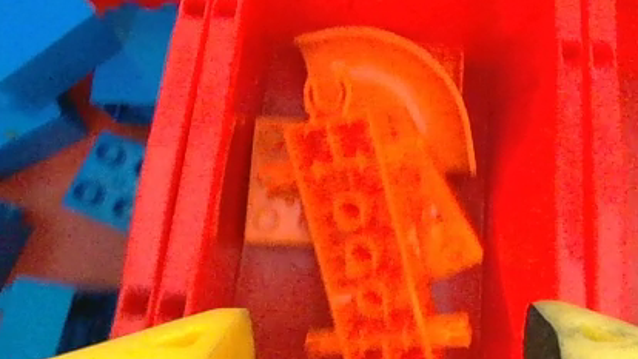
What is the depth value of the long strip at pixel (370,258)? 20.9 cm.
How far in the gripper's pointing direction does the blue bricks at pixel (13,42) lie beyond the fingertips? 11.1 cm.
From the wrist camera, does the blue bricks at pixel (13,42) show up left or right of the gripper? Left.
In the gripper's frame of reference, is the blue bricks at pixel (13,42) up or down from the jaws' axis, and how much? Up 0.9 cm.
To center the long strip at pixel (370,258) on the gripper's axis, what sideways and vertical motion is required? Left 0.4 cm / down 6.4 cm.
